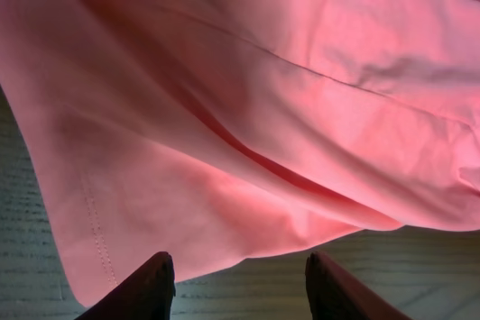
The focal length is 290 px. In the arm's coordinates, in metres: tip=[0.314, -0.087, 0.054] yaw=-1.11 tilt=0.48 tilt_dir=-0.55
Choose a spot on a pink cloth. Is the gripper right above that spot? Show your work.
Pink cloth: at (249, 127)
Going straight down, the gripper lands at: (187, 201)
Gap right in the picture ~ 0.034 m
Gap up in the picture ~ 0.038 m
Picture right, in the arm's axes = (cos(yaw), sin(yaw)) = (cos(-1.11), sin(-1.11)) = (0.445, -0.896)
Picture up, in the arm's axes = (-sin(yaw), cos(yaw)) = (0.896, 0.445)
Move = gap right * picture right + gap up * picture up = 0.034 * (0.445, -0.896) + 0.038 * (0.896, 0.445) = (0.049, -0.014) m
Goal = tip + move = (0.314, -0.087) + (0.049, -0.014) = (0.363, -0.101) m
Distance to move = sqrt(0.049**2 + (-0.014)**2) = 0.051 m
Lined up (within 0.02 m)? 0.051 >= 0.02, so no
